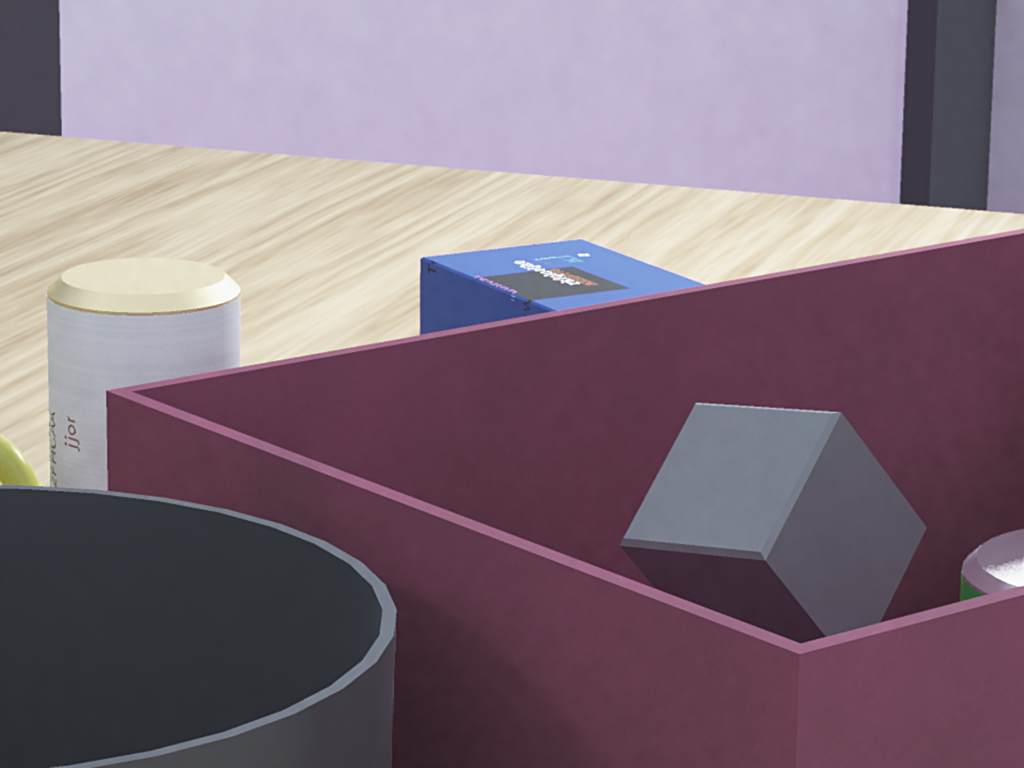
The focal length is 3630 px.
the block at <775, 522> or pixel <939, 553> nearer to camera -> The closer one is the block at <775, 522>.
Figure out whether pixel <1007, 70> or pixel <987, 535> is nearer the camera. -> Pixel <987, 535> sits closer.
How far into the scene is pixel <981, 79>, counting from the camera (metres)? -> About 3.85 meters from the camera.
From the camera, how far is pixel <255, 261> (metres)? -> 1.62 meters or so.
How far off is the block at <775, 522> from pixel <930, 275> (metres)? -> Approximately 0.23 meters.
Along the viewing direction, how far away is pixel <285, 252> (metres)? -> Around 1.64 meters.
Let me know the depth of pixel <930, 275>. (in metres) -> It's about 1.11 meters away.
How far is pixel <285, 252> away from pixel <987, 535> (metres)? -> Straight line: 0.56 meters.
